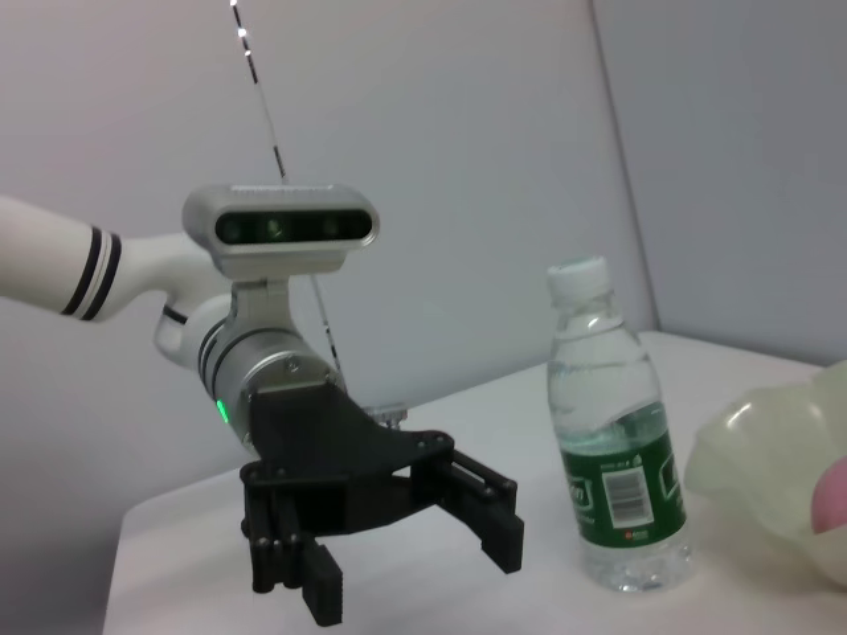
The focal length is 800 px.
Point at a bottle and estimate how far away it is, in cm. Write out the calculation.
Location: (616, 451)
Edges: (574, 263), (647, 589)
Size in the image = √((647 - 574)² + (589 - 263)²) = 334 px
Actual size ≈ 17.8 cm
Depth = focal length · actual size / size in the image = 800 · 17.8 / 334 = 42.6 cm
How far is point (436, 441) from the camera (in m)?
0.323
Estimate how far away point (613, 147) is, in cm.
90.1
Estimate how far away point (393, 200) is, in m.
0.854
